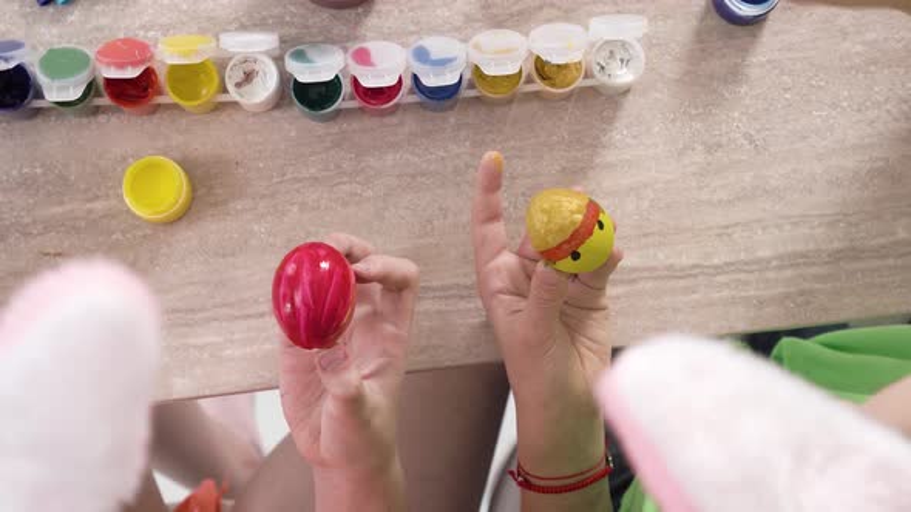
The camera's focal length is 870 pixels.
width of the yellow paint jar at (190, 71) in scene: 30 mm
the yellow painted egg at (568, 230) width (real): 40 mm
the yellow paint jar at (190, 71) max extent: 48 mm
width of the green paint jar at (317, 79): 30 mm
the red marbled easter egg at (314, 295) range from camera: 418 mm
